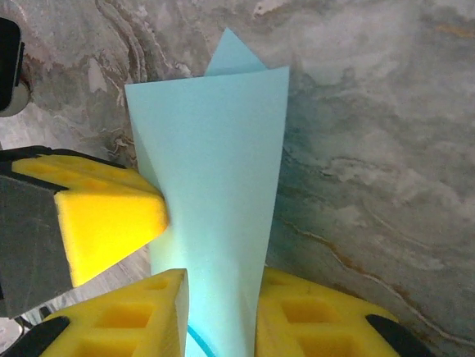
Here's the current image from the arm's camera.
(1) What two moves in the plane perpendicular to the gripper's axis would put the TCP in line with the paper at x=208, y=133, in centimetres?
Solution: Move 0.3 cm to the left and 3.6 cm up.
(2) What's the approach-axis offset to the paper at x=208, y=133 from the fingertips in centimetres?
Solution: Estimated 2.7 cm.
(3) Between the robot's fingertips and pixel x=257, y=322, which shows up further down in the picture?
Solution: Pixel x=257, y=322 is further down in the picture.
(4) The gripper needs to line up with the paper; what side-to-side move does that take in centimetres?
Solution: Around 0.3 cm to the left.
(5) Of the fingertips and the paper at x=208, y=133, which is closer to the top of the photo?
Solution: The paper at x=208, y=133 is closer to the top edge than the fingertips.
